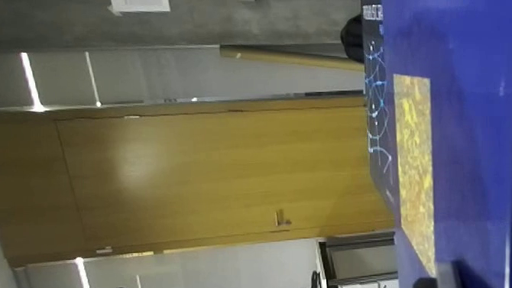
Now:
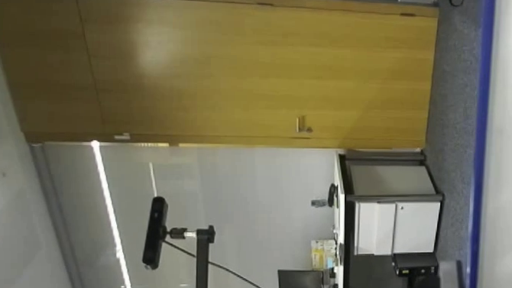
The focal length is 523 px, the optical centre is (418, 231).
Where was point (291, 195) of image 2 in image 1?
out of view
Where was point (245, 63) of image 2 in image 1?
[221, 166]
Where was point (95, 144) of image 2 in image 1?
[79, 261]
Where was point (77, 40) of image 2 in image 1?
[58, 163]
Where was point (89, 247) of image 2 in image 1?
out of view
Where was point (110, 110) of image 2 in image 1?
[92, 226]
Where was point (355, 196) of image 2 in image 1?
[338, 280]
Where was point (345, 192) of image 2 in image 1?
[327, 278]
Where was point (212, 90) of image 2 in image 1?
[190, 195]
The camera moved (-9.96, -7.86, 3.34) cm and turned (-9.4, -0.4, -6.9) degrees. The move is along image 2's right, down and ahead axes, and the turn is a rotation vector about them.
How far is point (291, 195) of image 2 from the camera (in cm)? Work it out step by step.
In image 1: out of view, so can't triangulate
Depth by eye ≈ 422.5 cm
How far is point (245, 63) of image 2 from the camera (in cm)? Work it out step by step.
In image 1: (221, 166)
Lens distortion: small
Without the rotation = (221, 166) rotated by (9.4, 0.4, 6.9) degrees = (232, 52)
Shift in x = 232 − 245 = -13 px
Pixels from centre = 232 − 418 = -186 px
Depth = (focal length × move right − pixels from centre × move ahead) / shift = (523 × (-9.96) − (-186) × 3.34) / (-13) = (-5209.08 − (-621.24)) / (-13) = -4587.84 / (-13) = 352.9 cm
